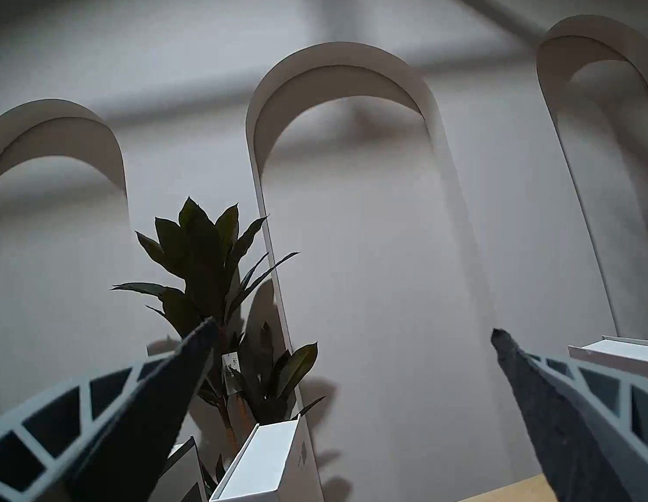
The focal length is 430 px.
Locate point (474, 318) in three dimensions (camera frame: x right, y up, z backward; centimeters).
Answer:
(63.0, -29.0, -173.4)

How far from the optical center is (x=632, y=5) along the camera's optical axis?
1.787m

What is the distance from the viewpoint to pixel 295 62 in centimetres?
178.6

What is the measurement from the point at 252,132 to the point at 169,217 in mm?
501

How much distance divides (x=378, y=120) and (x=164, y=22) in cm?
102.1

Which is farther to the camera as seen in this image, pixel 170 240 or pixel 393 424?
pixel 393 424

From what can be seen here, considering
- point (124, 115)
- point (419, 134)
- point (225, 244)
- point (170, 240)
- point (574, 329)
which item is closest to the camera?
point (170, 240)

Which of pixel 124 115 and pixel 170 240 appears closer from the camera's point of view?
pixel 170 240

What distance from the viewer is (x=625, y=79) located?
1.926 metres

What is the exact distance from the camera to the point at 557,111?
1897 mm

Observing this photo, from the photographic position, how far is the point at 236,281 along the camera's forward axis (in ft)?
5.083

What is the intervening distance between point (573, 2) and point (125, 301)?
2466mm

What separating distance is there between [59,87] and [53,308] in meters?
0.922

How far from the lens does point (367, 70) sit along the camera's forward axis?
1915 millimetres

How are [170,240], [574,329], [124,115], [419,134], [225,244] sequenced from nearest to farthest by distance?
[170,240], [225,244], [574,329], [124,115], [419,134]

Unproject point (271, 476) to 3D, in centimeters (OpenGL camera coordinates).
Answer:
(-3.3, -13.6, -25.3)

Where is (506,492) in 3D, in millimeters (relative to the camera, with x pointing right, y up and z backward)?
(289, -392, -631)

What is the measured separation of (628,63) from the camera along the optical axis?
1940 millimetres

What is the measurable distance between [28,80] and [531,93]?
2.180 metres

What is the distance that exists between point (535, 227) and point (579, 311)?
1.247ft

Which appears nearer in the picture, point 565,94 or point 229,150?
point 229,150

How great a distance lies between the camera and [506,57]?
5.660 ft

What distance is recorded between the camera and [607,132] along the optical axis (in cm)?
188.2
